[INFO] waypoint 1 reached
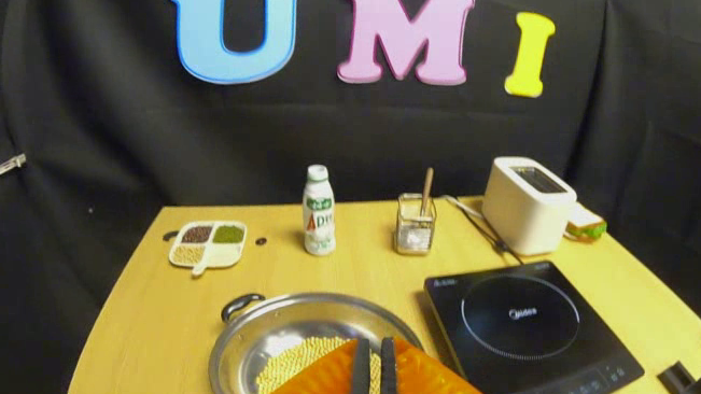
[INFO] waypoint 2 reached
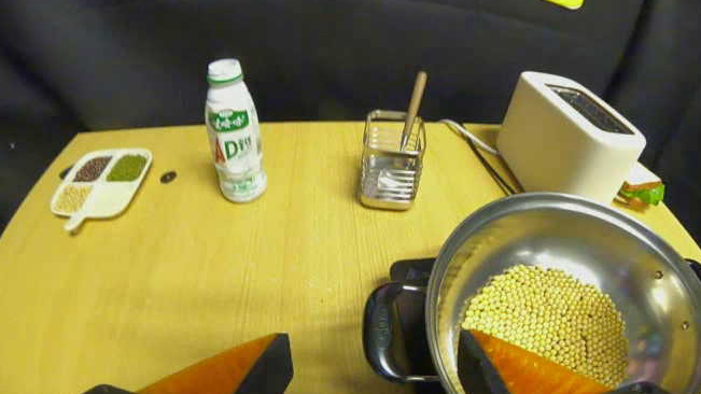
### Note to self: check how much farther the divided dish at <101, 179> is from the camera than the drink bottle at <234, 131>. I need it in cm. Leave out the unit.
6

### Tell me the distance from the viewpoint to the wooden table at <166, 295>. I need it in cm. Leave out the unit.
33

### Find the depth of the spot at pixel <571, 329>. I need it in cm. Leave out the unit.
25

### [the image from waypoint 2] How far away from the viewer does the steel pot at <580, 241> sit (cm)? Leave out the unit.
29

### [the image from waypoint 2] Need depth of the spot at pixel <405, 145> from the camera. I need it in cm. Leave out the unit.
45

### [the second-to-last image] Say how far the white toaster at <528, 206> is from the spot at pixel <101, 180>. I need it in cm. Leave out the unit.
106

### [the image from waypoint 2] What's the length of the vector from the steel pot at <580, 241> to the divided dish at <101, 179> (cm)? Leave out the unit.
64

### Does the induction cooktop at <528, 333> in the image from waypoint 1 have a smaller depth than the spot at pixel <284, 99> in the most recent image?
yep

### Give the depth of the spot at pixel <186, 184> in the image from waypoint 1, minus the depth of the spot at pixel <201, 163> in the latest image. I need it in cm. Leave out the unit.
34

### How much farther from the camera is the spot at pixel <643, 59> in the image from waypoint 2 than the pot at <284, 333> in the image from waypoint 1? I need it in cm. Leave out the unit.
9

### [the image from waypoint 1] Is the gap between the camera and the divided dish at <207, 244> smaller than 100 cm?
yep

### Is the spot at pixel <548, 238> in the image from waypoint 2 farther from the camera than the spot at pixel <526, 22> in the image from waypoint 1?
nope

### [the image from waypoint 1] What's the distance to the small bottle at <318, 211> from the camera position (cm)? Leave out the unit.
65

